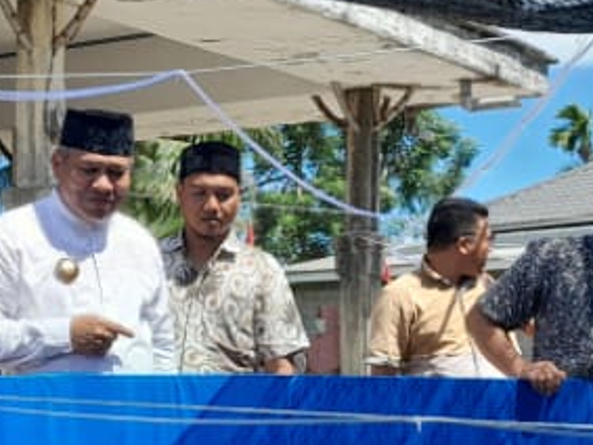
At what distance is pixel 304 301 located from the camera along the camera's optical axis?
31.4 metres

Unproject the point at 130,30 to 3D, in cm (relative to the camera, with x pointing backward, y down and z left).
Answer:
(-1569, -169, 146)

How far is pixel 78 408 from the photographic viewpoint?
6003 millimetres

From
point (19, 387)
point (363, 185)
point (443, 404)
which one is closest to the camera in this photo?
point (19, 387)

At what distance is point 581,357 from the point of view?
23.0ft

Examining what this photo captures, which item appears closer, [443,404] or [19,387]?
[19,387]

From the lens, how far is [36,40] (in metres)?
12.2

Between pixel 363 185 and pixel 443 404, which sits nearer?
pixel 443 404

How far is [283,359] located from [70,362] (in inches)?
38.0

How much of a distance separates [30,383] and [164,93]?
37.2ft

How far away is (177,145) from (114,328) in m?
32.0

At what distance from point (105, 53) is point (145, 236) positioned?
10.1 meters

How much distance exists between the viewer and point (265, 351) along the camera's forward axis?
22.3 ft

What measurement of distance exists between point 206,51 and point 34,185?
3.89 meters

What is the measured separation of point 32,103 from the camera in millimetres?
12288

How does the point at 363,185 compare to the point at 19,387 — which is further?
the point at 363,185

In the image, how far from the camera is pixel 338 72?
15436 millimetres

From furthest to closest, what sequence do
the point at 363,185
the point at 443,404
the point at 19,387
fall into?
the point at 363,185
the point at 443,404
the point at 19,387

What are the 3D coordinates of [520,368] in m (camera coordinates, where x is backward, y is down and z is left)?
(-6.84, 0.56, -0.86)

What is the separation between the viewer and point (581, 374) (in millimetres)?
7004

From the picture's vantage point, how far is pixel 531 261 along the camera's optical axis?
22.6ft

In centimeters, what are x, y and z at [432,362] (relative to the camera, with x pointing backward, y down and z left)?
(-752, 59, -57)

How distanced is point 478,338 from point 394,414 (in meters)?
0.45
